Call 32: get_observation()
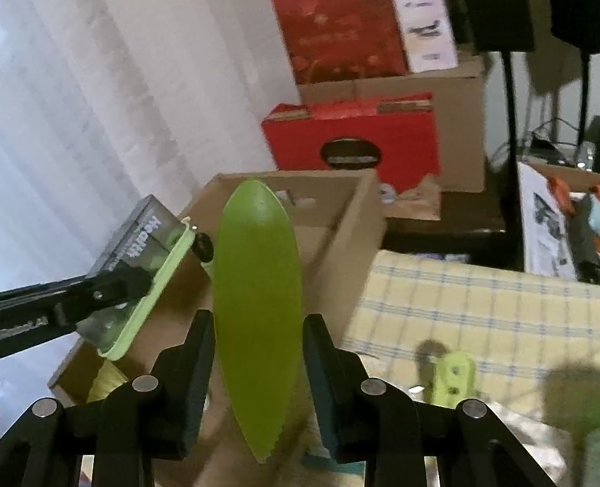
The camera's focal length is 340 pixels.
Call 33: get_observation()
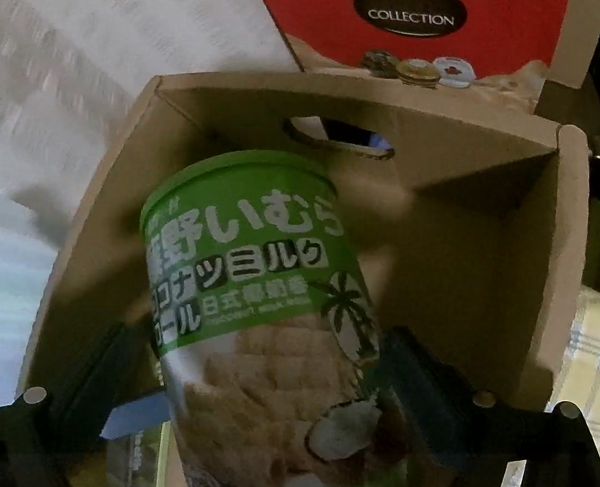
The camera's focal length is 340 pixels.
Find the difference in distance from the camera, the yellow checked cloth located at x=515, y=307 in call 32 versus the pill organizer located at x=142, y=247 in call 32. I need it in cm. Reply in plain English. Roughly 10.0 centimeters farther from the camera.
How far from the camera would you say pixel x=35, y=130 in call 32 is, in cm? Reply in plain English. Estimated at 30.1 centimeters.
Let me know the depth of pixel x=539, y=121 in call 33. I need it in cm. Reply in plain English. I'd say 9.6 centimeters.
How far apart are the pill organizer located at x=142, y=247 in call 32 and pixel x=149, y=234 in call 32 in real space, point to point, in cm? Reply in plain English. About 0.9 centimeters, straight-line.
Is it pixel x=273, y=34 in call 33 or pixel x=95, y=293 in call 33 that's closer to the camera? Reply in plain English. I'd say pixel x=95, y=293 in call 33.
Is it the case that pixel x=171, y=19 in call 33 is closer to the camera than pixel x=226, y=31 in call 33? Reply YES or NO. YES.
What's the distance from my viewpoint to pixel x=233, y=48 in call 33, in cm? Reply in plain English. 23.8 centimeters from the camera.
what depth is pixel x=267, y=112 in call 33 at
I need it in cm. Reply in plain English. It's 17.0 centimeters away.
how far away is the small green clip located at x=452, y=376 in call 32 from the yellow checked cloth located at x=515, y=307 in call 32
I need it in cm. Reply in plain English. About 11.8 centimeters, straight-line.
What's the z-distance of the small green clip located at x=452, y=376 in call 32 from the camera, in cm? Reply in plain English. Close to 23.9 centimeters.
